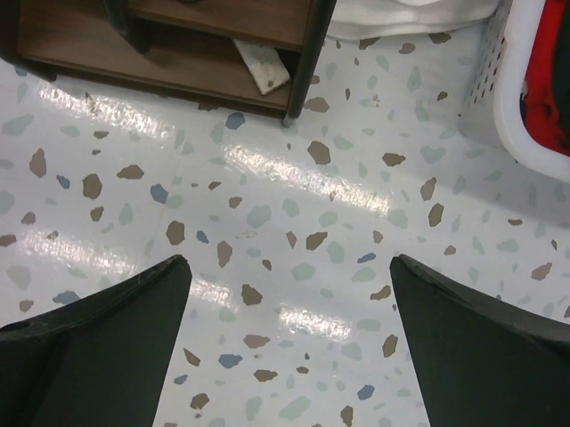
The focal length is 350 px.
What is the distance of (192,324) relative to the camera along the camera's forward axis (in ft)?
0.919

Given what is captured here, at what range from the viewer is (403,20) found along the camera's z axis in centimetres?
24.7

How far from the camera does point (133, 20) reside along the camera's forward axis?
0.612 feet

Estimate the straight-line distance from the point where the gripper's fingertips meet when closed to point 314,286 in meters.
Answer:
0.147

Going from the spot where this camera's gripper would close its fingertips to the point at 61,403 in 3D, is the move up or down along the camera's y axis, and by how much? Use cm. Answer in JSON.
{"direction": "down", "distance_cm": 1.9}

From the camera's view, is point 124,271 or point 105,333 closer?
point 105,333

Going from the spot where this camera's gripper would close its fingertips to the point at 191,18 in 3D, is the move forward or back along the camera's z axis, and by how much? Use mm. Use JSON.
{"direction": "forward", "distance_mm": 31}

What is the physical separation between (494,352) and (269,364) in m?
0.244

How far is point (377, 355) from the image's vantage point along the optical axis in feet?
0.987

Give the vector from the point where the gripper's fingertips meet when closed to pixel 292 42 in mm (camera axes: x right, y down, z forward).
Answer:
(2, -113, 38)

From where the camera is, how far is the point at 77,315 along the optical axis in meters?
0.081

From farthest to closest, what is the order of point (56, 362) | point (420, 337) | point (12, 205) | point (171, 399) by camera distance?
1. point (171, 399)
2. point (12, 205)
3. point (420, 337)
4. point (56, 362)

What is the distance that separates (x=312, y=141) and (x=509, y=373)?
0.232 meters

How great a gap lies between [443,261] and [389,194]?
7.7cm

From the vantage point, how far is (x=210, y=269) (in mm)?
278

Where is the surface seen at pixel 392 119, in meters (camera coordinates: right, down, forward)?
(0.082, -0.082, 0.286)

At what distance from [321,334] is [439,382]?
199 mm

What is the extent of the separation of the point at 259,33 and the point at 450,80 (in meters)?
0.183

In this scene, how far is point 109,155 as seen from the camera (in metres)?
0.263

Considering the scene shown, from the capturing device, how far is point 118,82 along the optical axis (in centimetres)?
25.7

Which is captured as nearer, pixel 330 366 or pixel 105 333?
pixel 105 333

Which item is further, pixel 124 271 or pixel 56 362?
pixel 124 271

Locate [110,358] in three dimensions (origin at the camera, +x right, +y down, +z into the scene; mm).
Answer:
(-45, 34, 86)

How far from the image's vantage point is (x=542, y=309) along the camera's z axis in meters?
0.317

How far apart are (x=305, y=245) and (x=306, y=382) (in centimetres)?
11.7

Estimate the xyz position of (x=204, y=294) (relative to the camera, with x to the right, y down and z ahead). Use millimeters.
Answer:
(-70, 61, 279)

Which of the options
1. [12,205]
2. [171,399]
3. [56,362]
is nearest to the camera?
[56,362]
